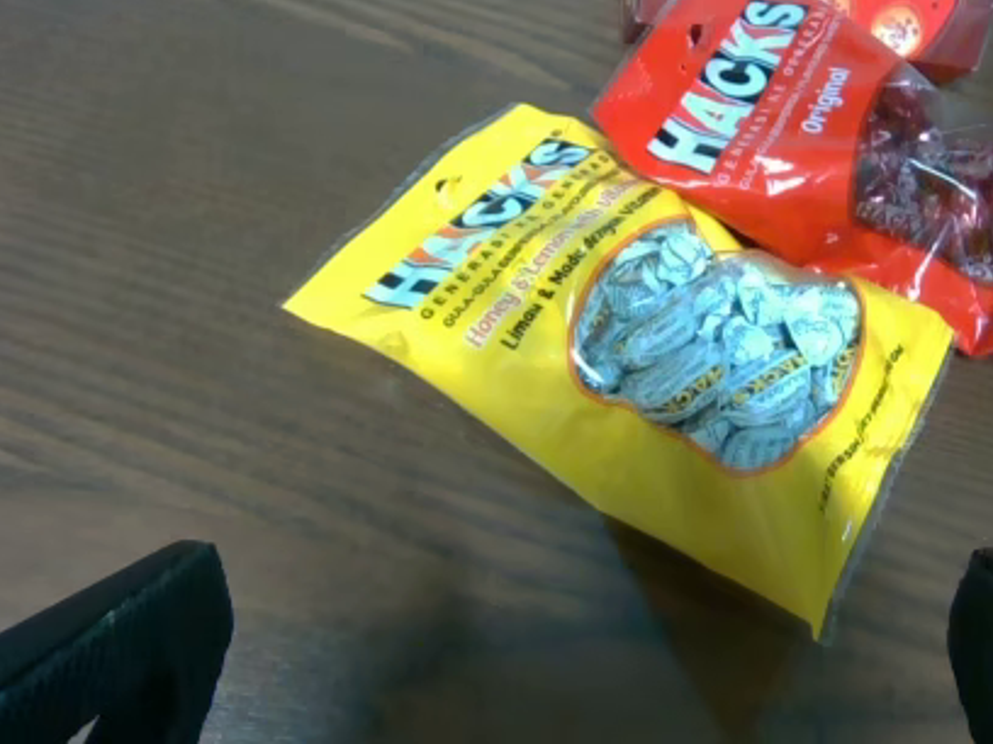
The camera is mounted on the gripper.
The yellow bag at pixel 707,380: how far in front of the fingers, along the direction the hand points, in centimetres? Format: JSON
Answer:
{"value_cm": 9.1}
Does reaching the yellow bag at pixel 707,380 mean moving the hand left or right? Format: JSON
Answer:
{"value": "right"}
